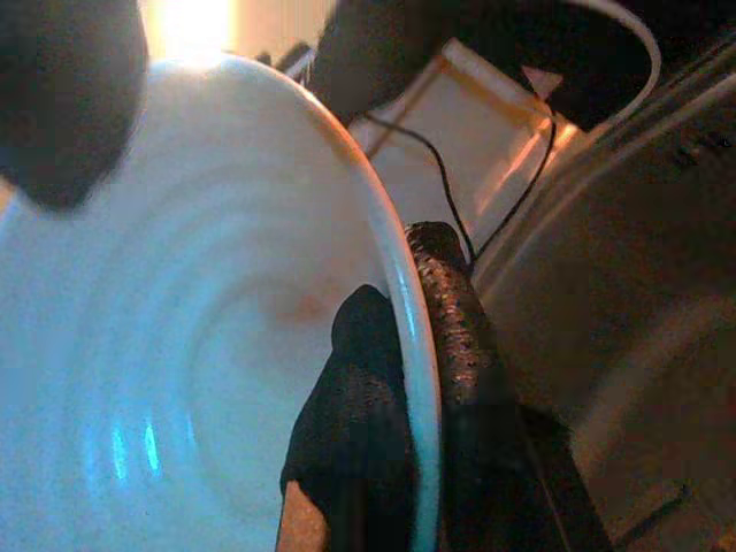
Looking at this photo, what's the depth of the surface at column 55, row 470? 6.0 inches.
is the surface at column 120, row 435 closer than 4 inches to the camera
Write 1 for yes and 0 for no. 0
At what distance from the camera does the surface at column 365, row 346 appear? 2.7 inches.
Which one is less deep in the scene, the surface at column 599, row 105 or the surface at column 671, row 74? The surface at column 671, row 74.
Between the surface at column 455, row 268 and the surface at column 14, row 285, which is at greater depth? The surface at column 14, row 285.
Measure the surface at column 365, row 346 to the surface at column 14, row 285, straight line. 5.4 inches.
